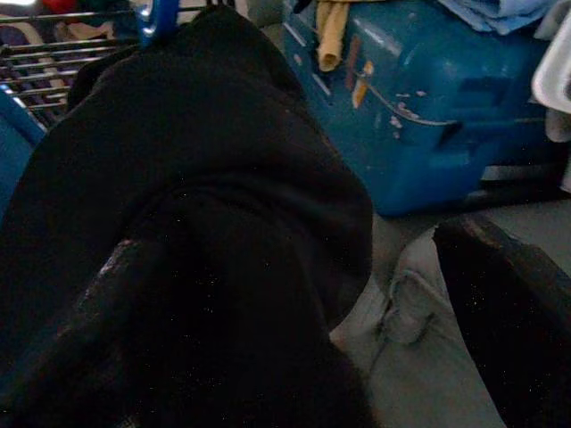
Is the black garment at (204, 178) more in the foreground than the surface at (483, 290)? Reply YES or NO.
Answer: NO.
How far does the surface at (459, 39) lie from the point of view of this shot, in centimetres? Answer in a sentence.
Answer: The distance from the camera to the surface at (459, 39) is 39.9 centimetres.
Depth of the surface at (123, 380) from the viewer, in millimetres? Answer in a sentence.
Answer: From the viewpoint of this photo, the surface at (123, 380) is 61 millimetres away.
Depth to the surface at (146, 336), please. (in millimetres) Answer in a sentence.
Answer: In camera coordinates, the surface at (146, 336) has a depth of 67 millimetres.
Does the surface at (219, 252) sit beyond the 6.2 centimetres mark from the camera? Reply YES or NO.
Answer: YES.
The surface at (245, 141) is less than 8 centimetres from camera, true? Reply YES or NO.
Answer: NO.
